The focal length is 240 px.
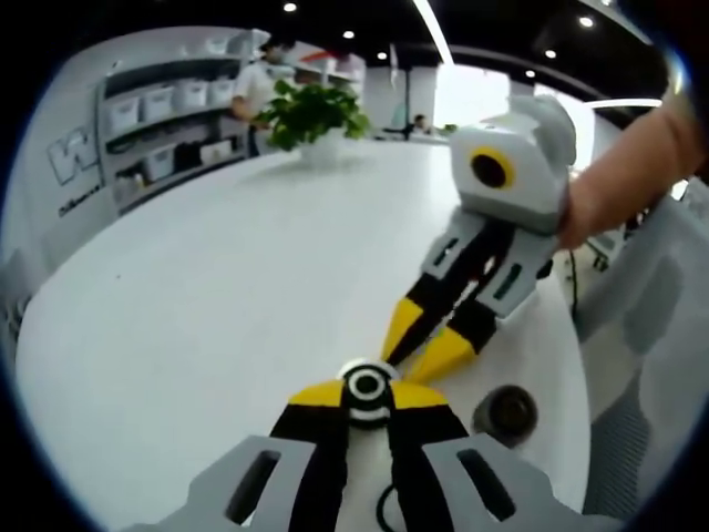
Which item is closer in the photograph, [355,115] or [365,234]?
[365,234]

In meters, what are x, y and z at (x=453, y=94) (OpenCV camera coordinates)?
(1.810, -3.522, 3.437)

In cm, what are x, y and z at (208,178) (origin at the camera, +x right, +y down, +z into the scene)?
(-59.9, -36.5, 72.6)

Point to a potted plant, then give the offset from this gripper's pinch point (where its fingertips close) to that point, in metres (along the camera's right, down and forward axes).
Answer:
(311, 111), offset (-0.145, -0.511, 0.425)

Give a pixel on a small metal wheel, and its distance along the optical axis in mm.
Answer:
[366, 384], 125 mm

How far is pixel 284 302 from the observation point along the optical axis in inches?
8.05

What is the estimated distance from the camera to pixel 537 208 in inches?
3.96

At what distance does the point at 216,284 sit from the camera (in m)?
0.223

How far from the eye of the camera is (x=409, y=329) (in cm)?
14.1

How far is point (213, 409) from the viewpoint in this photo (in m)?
0.116

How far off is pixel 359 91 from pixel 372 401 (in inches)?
186.71

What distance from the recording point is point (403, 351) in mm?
145

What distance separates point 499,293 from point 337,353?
11.5 cm

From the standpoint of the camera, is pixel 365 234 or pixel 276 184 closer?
pixel 365 234

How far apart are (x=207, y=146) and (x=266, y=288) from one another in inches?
89.88

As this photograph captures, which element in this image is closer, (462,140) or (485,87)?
(462,140)

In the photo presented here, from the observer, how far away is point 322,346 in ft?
0.548

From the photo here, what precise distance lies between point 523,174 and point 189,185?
99.9cm

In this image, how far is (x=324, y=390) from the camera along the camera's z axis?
0.305 ft
